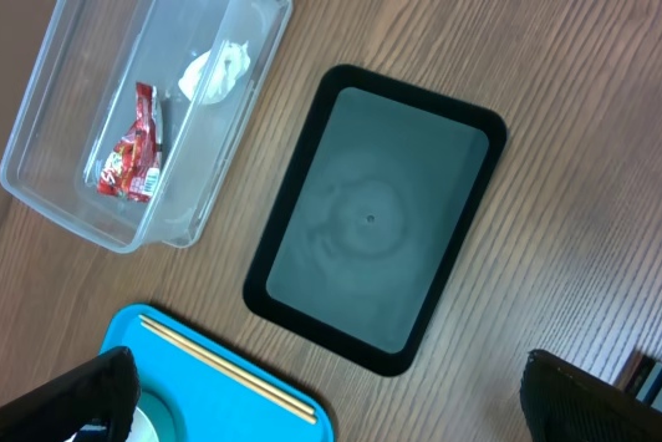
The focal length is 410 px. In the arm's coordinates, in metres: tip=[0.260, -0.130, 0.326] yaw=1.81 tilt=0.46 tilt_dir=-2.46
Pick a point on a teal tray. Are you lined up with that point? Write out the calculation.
Teal tray: pixel (227, 417)
Where the gripper would land: (396, 252)
Error right in the image ≈ -0.193 m
Error up in the image ≈ -0.200 m
Image right, in the arm's axes = (cos(yaw), sin(yaw)) = (cos(1.81), sin(1.81)) = (-0.237, 0.972)
Image up, in the arm's axes = (-sin(yaw), cos(yaw)) = (-0.972, -0.237)
Move = error right · image right + error up · image up = -0.193 · (-0.237, 0.972) + (-0.200) · (-0.972, -0.237) = (0.240, -0.140) m
Target = tip + move = (0.260, -0.130) + (0.240, -0.140) = (0.500, -0.270) m
Length of the move = √(0.240² + (-0.140)²) = 0.278 m
Lined up (within 0.02 m)? 0.278 ≥ 0.02, so no
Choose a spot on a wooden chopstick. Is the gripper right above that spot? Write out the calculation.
Wooden chopstick: pixel (233, 371)
Where the gripper would land: (396, 252)
Error right in the image ≈ -0.183 m
Error up in the image ≈ -0.143 m
Image right, in the arm's axes = (cos(yaw), sin(yaw)) = (cos(1.81), sin(1.81)) = (-0.237, 0.972)
Image up, in the arm's axes = (-sin(yaw), cos(yaw)) = (-0.972, -0.237)
Move = error right · image right + error up · image up = -0.183 · (-0.237, 0.972) + (-0.143) · (-0.972, -0.237) = (0.182, -0.144) m
Target = tip + move = (0.260, -0.130) + (0.182, -0.144) = (0.442, -0.274) m
Length of the move = √(0.182² + (-0.144)²) = 0.232 m
Lined up (within 0.02 m)? 0.232 ≥ 0.02, so no
